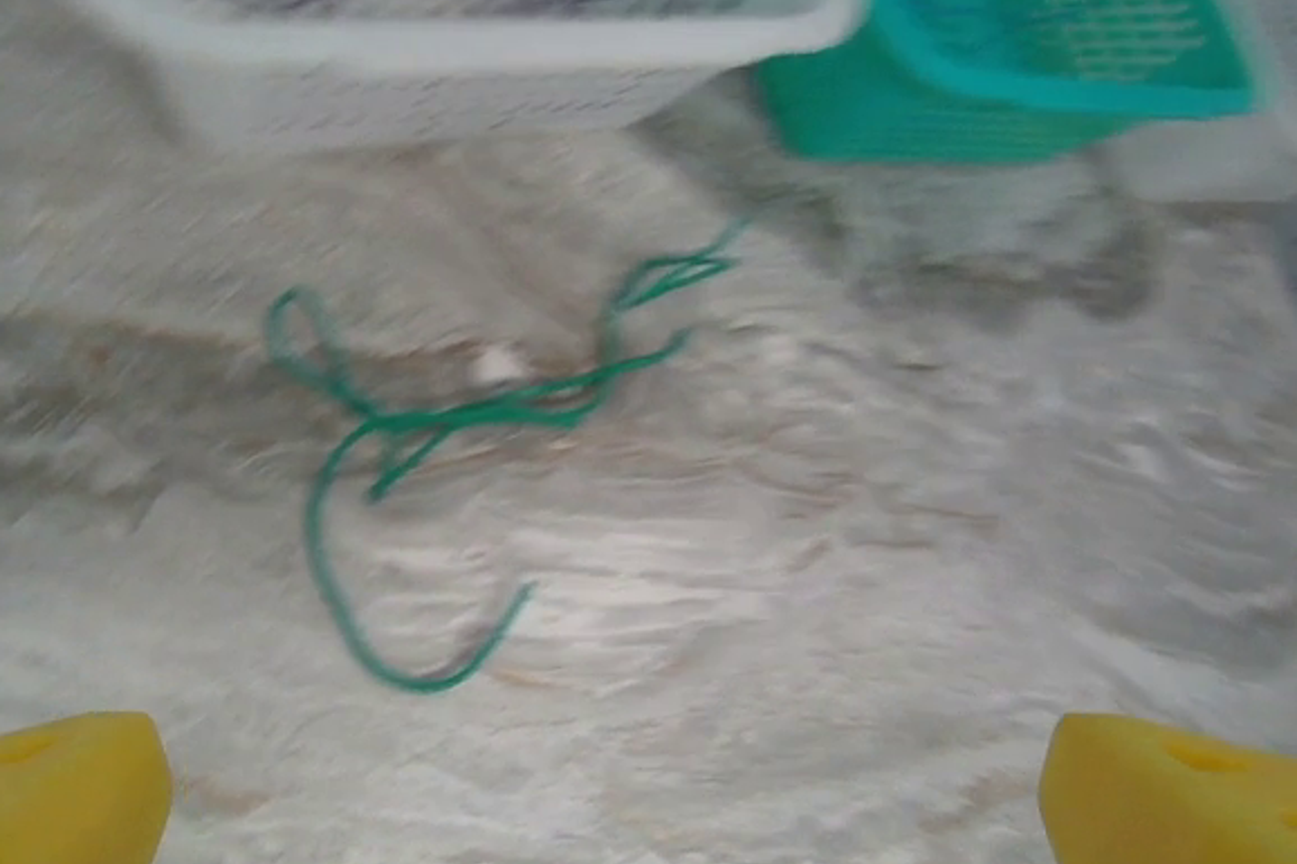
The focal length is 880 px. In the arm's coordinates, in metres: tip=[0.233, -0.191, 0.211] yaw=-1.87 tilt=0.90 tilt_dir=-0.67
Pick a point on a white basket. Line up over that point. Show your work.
White basket: pixel (387, 66)
Where the gripper would land: (328, 771)
Offset right in the image ≈ -0.019 m (measured in the arm's xy plane; from this camera angle, the point appears right of the landing spot)
Offset up in the image ≈ 0.170 m
Image right, in the arm's axes = (cos(yaw), sin(yaw)) = (cos(-1.87), sin(-1.87)) = (-0.295, -0.956)
Image up, in the arm's axes = (-sin(yaw), cos(yaw)) = (0.956, -0.295)
Move = offset right * image right + offset up * image up = -0.019 * (-0.295, -0.956) + 0.170 * (0.956, -0.295) = (0.168, -0.032) m
Target = tip + move = (0.233, -0.191) + (0.168, -0.032) = (0.401, -0.223) m
Distance to move = sqrt(0.168^2 + (-0.032)^2) = 0.171 m
Lined up before moving (within 0.02 m)? 0.171 >= 0.02, so no
